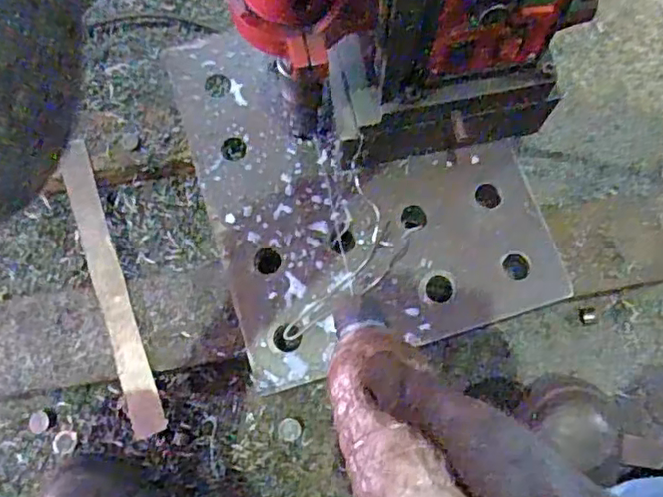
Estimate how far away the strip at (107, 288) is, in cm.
61.8
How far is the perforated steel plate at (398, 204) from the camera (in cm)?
60.1
